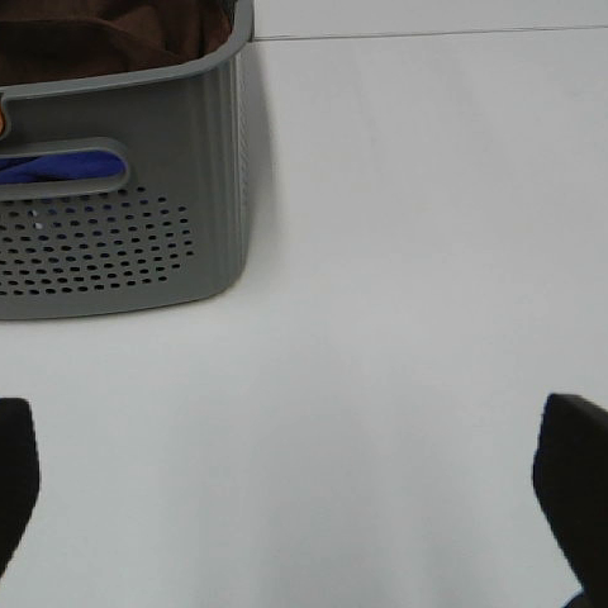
What is the depth gap between the gripper fingertips and the grey perforated basket located at x=75, y=240, along the approach direction only? Tell me briefly. -> Looks like 257 millimetres.
Work out how far left or right the dark brown towel located at x=75, y=32 is from the claw. Tell me briefly. -> About 142 millimetres to the left, I think.
Lateral offset direction of the grey perforated basket located at x=75, y=240 relative to the TCP: left or right? Tell me briefly. -> Hmm, left.
For this image, determine the depth of the dark brown towel located at x=75, y=32. Tell me briefly. -> That's 436 millimetres.
